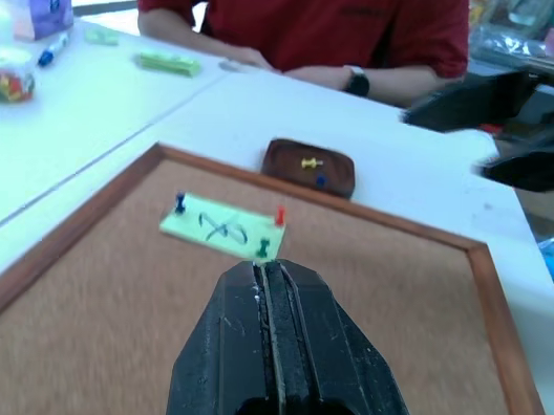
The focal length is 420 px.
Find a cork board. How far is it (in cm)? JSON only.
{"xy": [48, 372], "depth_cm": 18.5}
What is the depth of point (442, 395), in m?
0.21
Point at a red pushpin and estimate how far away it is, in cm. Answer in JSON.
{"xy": [281, 210], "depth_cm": 32.0}
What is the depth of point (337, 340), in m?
0.07
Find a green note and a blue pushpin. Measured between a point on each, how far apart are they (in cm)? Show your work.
Green note: at (234, 231), depth ≈ 30.2 cm
Blue pushpin: at (180, 194), depth ≈ 31.2 cm
Offset across the image ≈ 4.9 cm
Depth offset = 31.2 - 30.2 = 1.0 cm
Distance = √(offset across the image² + depth offset²) = √(4.9² + 1.0²) = 5.0 cm
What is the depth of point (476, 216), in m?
0.41
